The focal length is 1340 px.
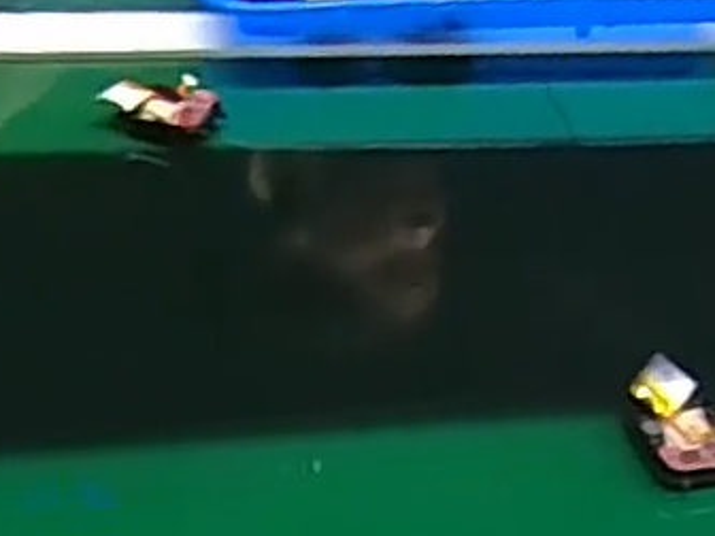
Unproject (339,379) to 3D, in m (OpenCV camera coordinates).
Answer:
(-0.018, 0.112, 1.345)

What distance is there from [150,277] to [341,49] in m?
0.64

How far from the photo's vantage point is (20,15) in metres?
0.71

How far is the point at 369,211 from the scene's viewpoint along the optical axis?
4.038 ft

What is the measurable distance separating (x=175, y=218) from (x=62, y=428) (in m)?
0.23

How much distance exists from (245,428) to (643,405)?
85.7 centimetres

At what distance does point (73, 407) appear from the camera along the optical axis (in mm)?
1295

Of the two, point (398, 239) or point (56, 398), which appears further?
point (56, 398)

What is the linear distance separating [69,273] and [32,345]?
7.7 cm

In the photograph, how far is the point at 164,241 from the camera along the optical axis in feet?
4.30

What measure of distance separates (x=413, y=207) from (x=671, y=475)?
76.4 cm

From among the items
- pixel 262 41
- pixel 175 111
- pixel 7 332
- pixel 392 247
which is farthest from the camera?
pixel 7 332

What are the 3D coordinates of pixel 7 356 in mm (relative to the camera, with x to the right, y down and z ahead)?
(-331, 84, 1280)

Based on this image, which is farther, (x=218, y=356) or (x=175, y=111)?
(x=218, y=356)

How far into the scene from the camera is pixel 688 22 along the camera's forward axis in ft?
2.52

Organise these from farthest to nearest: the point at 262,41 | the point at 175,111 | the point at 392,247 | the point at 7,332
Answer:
the point at 7,332, the point at 392,247, the point at 262,41, the point at 175,111

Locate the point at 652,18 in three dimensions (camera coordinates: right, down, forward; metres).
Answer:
(0.171, -0.145, 0.769)

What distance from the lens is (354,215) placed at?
123.1cm

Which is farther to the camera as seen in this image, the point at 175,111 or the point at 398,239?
the point at 398,239

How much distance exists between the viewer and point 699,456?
48.7 cm

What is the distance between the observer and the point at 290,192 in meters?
1.25

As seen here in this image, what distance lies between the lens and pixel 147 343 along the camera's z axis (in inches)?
51.88

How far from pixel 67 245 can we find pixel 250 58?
0.62m
